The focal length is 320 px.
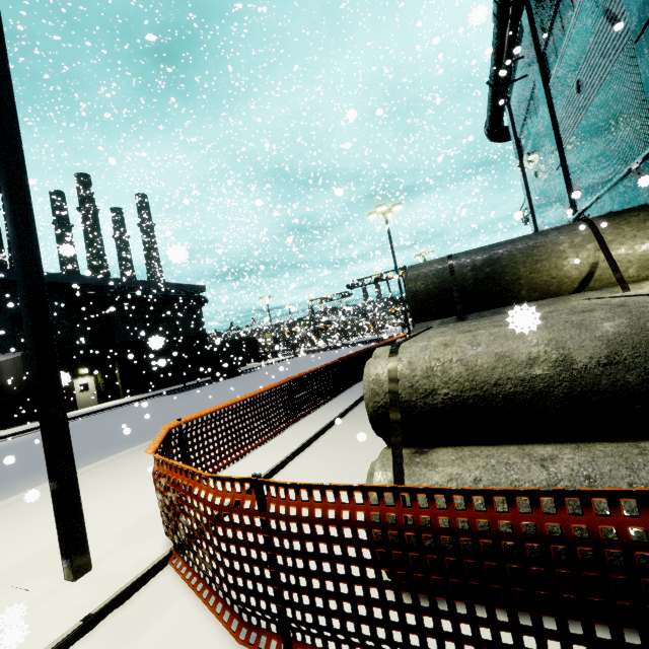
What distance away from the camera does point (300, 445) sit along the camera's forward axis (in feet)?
21.7

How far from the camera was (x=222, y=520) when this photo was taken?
2.37m

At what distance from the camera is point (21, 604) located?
2750 millimetres

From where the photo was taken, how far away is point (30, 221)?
11.5ft

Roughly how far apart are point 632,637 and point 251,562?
7.70ft

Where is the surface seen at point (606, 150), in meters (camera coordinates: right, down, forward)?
(9.22, -5.68, 10.59)

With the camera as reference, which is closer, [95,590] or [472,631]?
[472,631]

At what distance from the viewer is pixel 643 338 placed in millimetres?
2318

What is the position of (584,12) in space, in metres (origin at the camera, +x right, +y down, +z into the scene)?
(8.15, -9.77, 10.17)

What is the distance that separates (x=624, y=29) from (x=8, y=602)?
15.9 m

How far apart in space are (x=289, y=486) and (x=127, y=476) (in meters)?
5.94

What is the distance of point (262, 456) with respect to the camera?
5949 mm

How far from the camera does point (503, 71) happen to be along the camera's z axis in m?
6.54

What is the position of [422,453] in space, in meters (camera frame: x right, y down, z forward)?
(0.85, 1.12, 2.81)

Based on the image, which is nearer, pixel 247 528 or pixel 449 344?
pixel 247 528

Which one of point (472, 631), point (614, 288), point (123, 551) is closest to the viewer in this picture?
point (472, 631)

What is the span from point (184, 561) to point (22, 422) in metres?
29.5

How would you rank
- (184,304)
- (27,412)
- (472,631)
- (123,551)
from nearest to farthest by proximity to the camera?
(472,631) < (123,551) < (27,412) < (184,304)

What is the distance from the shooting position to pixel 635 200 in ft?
31.4

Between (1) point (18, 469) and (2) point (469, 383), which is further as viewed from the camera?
(1) point (18, 469)

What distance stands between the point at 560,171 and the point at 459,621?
18.3 metres

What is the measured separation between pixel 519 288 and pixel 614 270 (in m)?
1.75

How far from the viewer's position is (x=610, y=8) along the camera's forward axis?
28.9 feet
